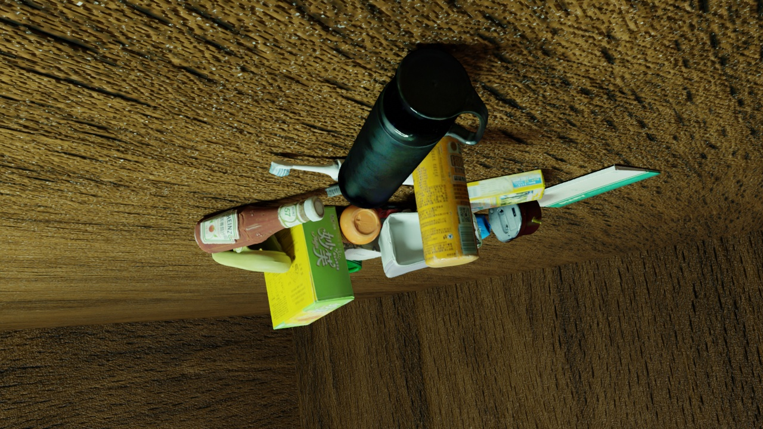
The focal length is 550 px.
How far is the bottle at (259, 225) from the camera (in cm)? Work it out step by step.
Edge pixels: (194, 238), (324, 208)
Physical size across the view ≈ 19.3 cm
Size in pixels = √((324 - 194)² + (238 - 208)²) = 133 px
Distance from the camera = focal length · physical size / size in pixels = 550 · 19.3 / 133 = 79.8 cm
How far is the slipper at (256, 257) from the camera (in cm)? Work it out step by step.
Edge pixels: (215, 261), (278, 242)
Physical size across the view ≈ 10.8 cm
Size in pixels = √((278 - 215)² + (261 - 242)²) = 66 px
Distance from the camera = focal length · physical size / size in pixels = 550 · 10.8 / 66 = 90.0 cm
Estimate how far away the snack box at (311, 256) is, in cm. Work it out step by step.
Edge pixels: (296, 226), (315, 321)
Physical size across the view ≈ 16.2 cm
Size in pixels = √((315 - 296)² + (321 - 226)²) = 97 px
Distance from the camera = focal length · physical size / size in pixels = 550 · 16.2 / 97 = 91.9 cm
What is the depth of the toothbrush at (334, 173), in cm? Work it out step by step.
Edge pixels: (269, 167), (412, 176)
Physical size across the view ≈ 17.4 cm
Size in pixels = √((412 - 269)² + (176 - 167)²) = 143 px
Distance from the camera = focal length · physical size / size in pixels = 550 · 17.4 / 143 = 66.9 cm
